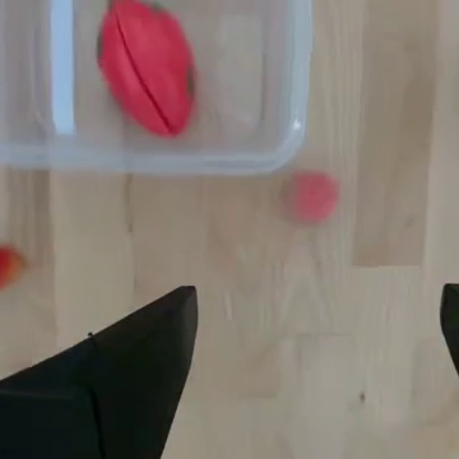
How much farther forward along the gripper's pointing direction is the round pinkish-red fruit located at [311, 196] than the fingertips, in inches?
6.1 inches
